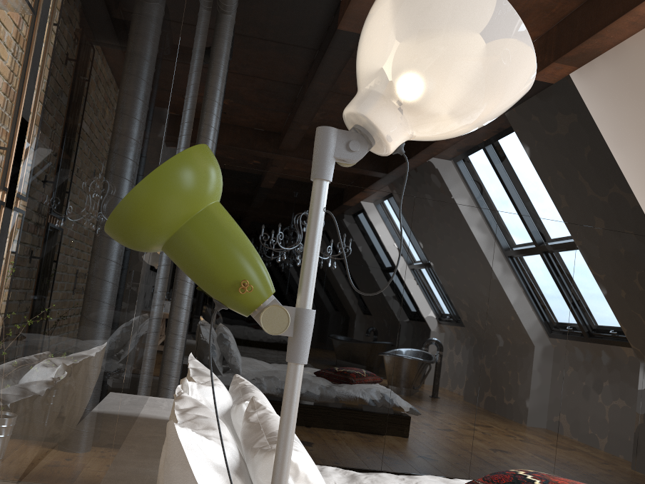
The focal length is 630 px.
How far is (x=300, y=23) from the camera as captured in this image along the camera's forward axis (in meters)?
4.64

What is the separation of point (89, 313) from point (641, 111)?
439 cm

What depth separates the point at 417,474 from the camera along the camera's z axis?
4519 millimetres

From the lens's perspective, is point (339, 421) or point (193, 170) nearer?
point (193, 170)

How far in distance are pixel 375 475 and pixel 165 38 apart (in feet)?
6.38

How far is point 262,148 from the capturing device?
4514 mm

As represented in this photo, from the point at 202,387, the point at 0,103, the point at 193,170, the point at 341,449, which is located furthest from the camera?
the point at 341,449

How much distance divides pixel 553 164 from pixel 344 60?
1.80m

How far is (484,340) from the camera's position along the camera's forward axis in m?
4.69

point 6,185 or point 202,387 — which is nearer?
point 202,387

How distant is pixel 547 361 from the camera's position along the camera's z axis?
188 inches

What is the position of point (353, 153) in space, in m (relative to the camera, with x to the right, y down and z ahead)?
(0.04, -0.12, 0.89)

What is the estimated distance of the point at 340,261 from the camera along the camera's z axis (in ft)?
14.9

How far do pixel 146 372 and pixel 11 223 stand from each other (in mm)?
2366

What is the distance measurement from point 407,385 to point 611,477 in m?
1.75

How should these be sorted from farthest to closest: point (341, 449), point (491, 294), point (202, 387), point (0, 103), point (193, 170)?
point (491, 294), point (341, 449), point (0, 103), point (202, 387), point (193, 170)

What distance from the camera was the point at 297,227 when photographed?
451cm

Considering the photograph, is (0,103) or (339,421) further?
(339,421)

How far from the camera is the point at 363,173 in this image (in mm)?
4631

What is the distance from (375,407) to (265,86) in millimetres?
2429

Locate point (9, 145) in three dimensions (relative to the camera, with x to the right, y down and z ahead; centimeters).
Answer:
(-174, -54, 349)

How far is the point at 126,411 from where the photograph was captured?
7.43 feet

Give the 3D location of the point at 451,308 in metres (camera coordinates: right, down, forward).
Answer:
(0.95, 0.49, 4.67)
